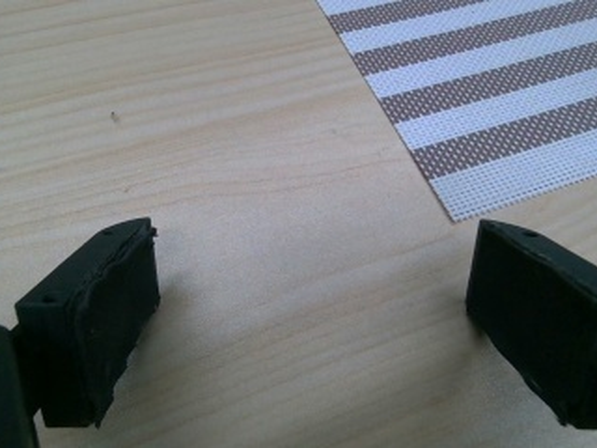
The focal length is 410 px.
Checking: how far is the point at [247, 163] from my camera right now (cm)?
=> Maybe 12.2cm.
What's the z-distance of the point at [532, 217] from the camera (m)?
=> Roughly 0.117m from the viewpoint.
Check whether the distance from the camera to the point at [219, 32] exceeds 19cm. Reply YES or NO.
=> NO
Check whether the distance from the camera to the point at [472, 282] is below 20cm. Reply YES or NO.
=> YES
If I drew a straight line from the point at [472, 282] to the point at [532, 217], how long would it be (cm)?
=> I'd say 3.5cm.
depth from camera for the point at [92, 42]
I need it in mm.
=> That's 145mm.
